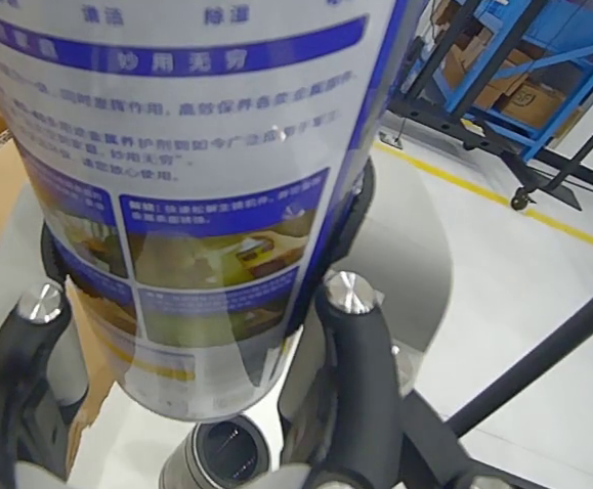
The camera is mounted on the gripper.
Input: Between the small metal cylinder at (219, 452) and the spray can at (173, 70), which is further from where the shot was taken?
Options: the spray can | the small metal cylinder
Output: the small metal cylinder
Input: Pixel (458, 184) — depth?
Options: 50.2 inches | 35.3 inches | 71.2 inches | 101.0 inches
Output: 101.0 inches
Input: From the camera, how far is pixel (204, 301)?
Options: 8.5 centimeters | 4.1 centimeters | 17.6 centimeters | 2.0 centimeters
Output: 8.5 centimeters
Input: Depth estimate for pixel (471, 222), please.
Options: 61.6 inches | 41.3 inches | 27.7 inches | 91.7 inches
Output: 91.7 inches
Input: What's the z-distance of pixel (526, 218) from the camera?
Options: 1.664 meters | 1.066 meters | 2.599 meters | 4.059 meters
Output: 2.599 meters
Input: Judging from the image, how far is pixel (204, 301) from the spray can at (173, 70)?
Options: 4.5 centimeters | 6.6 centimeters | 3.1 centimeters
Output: 4.5 centimeters
